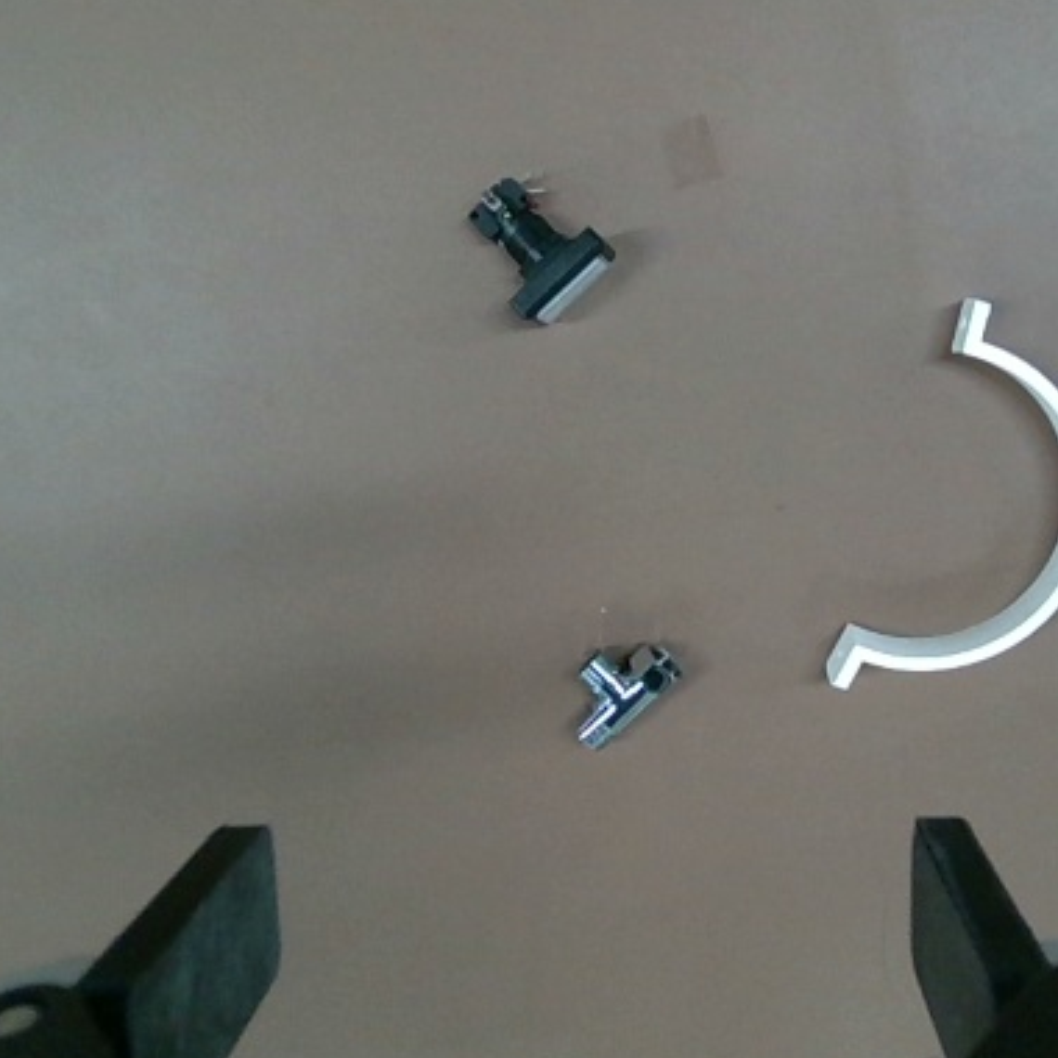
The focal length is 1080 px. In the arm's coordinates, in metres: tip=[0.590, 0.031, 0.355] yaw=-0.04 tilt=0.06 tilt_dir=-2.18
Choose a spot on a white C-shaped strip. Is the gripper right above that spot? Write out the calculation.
White C-shaped strip: pixel (1009, 627)
Spot straight below the gripper: (674, 459)
Error right in the picture ≈ 0.161 m
Error up in the picture ≈ -0.082 m
Picture right, in the arm's axes = (cos(yaw), sin(yaw)) = (cos(-0.04), sin(-0.04)) = (0.999, -0.040)
Picture up, in the arm's axes = (-sin(yaw), cos(yaw)) = (0.040, 0.999)
Move = error right · picture right + error up · picture up = 0.161 · (0.999, -0.040) + (-0.082) · (0.040, 0.999) = (0.158, -0.088) m
Goal = tip + move = (0.590, 0.031) + (0.158, -0.088) = (0.748, -0.057) m
Length of the move = √(0.158² + (-0.088)²) = 0.181 m
Lined up (within 0.02 m)? 0.181 ≥ 0.02, so no
